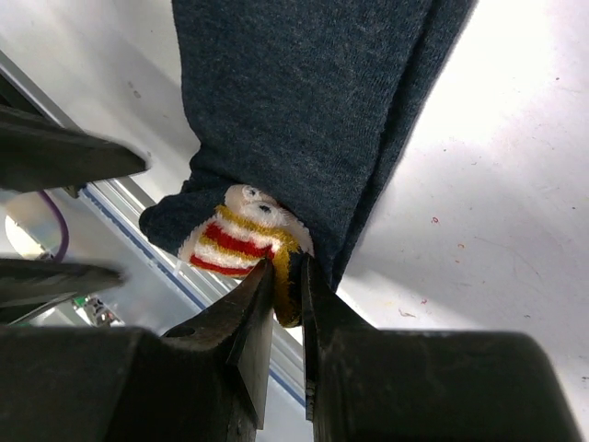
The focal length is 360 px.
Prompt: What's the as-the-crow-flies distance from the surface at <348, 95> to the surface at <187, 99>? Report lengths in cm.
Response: 6.8 cm

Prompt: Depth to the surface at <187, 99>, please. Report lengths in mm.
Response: The surface at <187, 99> sits about 137 mm away.

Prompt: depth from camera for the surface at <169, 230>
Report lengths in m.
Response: Maybe 0.146 m.

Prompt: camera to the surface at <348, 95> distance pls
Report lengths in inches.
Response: Looks like 4.0 in.

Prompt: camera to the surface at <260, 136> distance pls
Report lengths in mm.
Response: The depth is 127 mm.

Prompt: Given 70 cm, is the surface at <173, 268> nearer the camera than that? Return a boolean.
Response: True

